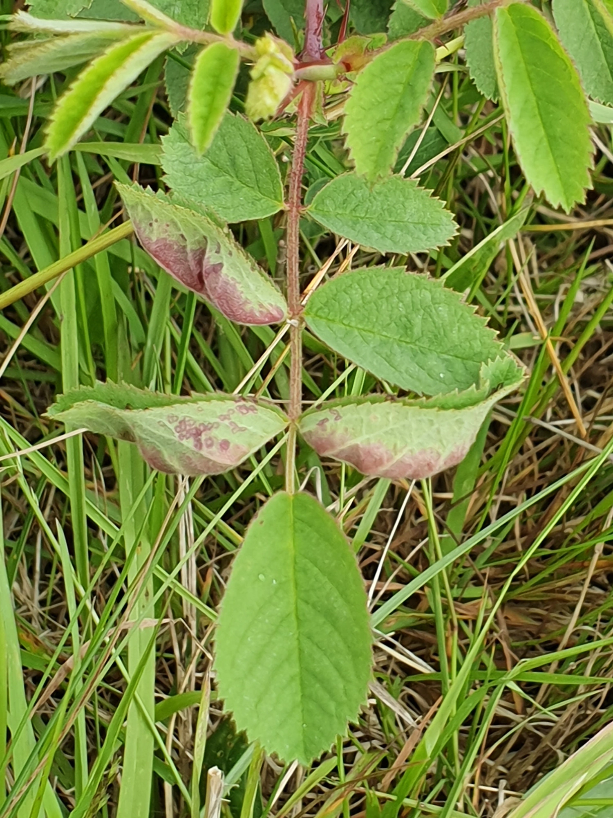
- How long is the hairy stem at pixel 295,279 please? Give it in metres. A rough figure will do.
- 0.06 m
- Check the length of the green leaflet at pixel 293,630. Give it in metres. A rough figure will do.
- 0.03 m
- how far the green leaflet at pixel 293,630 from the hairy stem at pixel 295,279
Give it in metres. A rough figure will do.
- 0.05 m
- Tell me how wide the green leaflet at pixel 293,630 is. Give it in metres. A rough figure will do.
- 0.02 m
